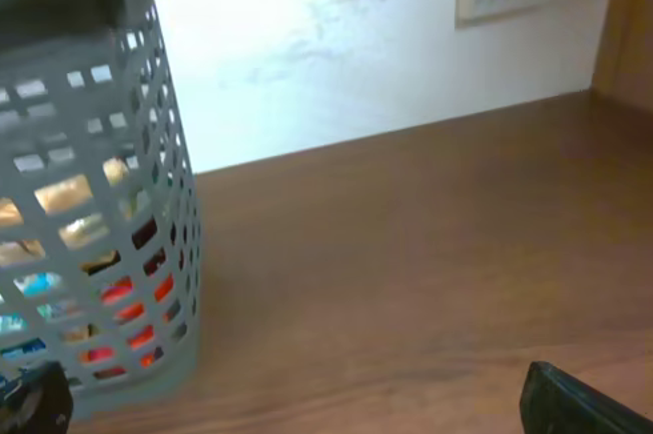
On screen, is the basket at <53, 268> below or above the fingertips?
above
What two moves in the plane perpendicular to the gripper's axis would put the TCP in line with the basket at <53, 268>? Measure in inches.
left: 5.2 inches / down: 1.8 inches
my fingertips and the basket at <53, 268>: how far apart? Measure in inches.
7.4 inches
